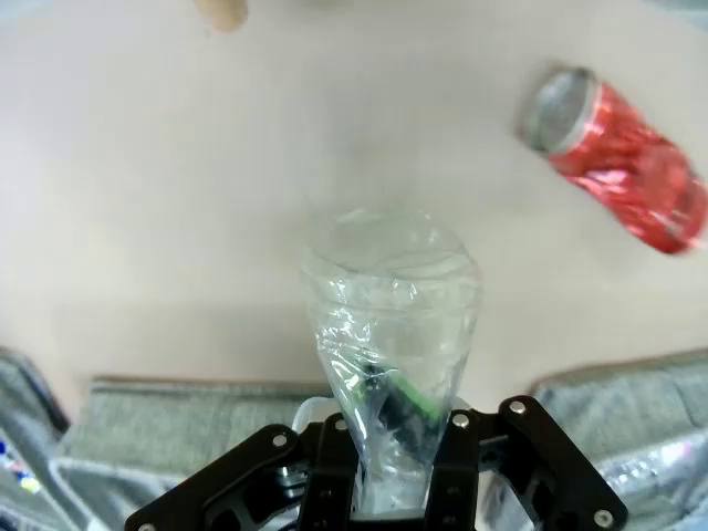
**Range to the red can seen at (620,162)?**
15.8 centimetres

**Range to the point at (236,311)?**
25.1 centimetres

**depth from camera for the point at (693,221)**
16.8 centimetres

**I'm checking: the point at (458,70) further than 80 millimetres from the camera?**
yep

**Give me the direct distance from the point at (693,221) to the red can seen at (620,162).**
6.9 centimetres

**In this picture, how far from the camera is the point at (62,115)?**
18.8 centimetres

